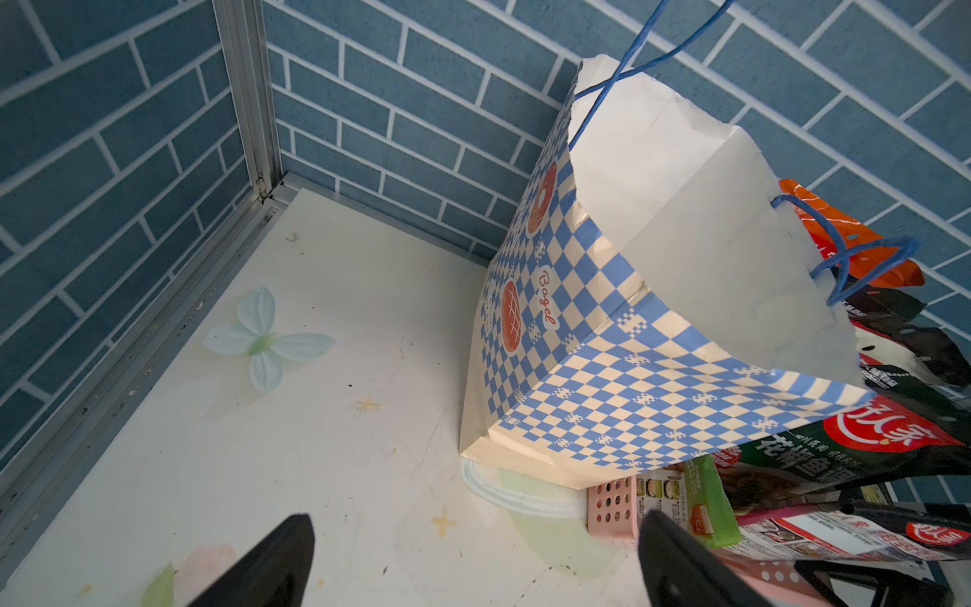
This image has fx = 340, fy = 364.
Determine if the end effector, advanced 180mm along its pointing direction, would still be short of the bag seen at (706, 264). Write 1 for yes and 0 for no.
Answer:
1
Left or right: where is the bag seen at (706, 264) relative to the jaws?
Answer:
right
